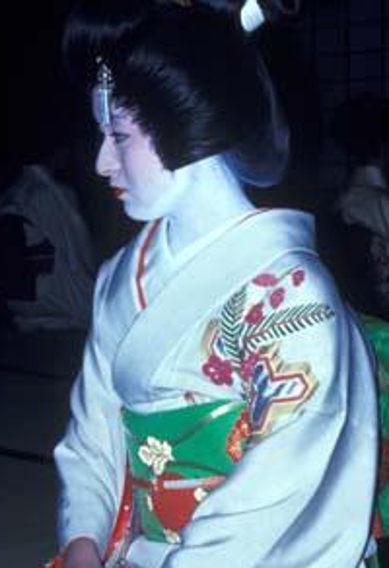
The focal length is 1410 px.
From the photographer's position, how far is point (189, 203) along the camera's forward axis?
2.12m

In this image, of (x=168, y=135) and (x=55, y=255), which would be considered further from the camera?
(x=55, y=255)

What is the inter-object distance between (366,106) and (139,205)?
4437 mm

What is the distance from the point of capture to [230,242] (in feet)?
6.85

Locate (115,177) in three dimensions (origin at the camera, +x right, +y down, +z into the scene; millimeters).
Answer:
(-116, -156, 2094)

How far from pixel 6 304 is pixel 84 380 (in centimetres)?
597

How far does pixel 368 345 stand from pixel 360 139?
4.46 meters

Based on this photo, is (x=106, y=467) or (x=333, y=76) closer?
(x=106, y=467)

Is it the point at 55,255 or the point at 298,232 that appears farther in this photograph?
the point at 55,255

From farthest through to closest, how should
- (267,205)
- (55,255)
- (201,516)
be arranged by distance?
(55,255) > (267,205) > (201,516)

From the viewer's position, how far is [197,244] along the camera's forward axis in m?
2.12

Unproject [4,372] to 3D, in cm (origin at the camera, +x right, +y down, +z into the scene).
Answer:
(-90, 42, 664)

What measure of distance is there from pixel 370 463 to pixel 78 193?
747 cm

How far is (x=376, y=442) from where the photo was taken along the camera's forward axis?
2.00 m

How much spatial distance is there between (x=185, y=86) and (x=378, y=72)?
6.59 m

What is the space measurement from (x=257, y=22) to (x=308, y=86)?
27 cm

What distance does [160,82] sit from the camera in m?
1.96

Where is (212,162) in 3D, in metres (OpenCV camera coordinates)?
(0.03, -0.18, 2.10)

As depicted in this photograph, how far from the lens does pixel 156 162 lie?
6.74 feet

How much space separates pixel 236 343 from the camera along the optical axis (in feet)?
6.68

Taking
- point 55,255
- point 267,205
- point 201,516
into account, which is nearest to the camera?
point 201,516

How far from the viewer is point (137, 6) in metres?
1.97

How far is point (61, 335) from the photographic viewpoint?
797 centimetres
